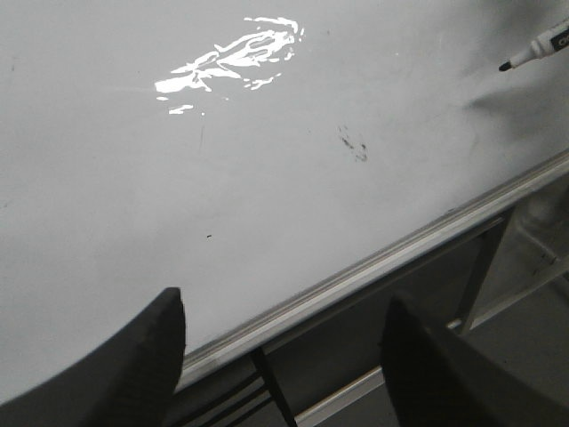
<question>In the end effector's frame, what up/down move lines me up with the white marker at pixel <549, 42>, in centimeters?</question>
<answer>6.5 centimeters up.</answer>
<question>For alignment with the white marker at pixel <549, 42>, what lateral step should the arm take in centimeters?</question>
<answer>15.3 centimeters right.</answer>
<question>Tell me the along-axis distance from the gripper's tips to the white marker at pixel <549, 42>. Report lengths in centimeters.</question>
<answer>~16.6 centimeters.</answer>
